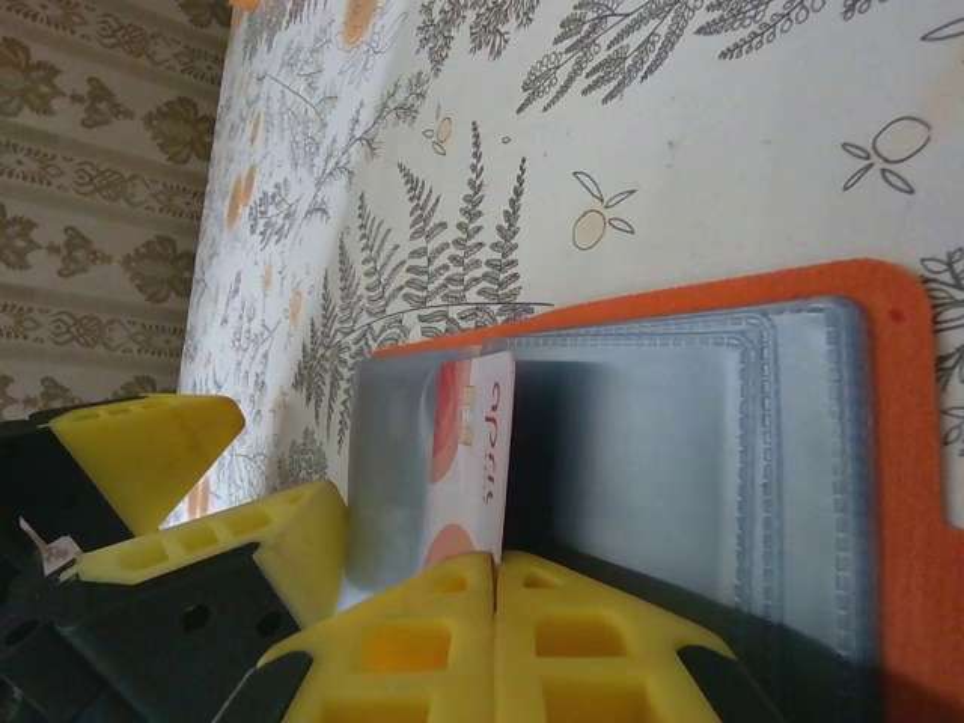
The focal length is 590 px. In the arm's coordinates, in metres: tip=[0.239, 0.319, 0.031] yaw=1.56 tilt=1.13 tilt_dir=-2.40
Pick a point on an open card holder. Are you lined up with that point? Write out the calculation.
Open card holder: at (904, 497)
Going straight down, the gripper lands at: (580, 578)
Offset right in the picture ≈ 0.054 m
Offset up in the picture ≈ 0.011 m
Picture right, in the arm's axes = (cos(yaw), sin(yaw)) = (cos(1.56), sin(1.56)) = (0.011, 1.000)
Picture up, in the arm's axes = (-sin(yaw), cos(yaw)) = (-1.000, 0.011)
Move = offset right × picture right + offset up × picture up = 0.054 × (0.011, 1.000) + 0.011 × (-1.000, 0.011) = (-0.010, 0.054) m
Target = tip + move = (0.239, 0.319) + (-0.010, 0.054) = (0.229, 0.373) m
Length of the move = √((-0.010)² + 0.054²) = 0.055 m
Lined up (within 0.02 m)? 0.055 ≥ 0.02, so no
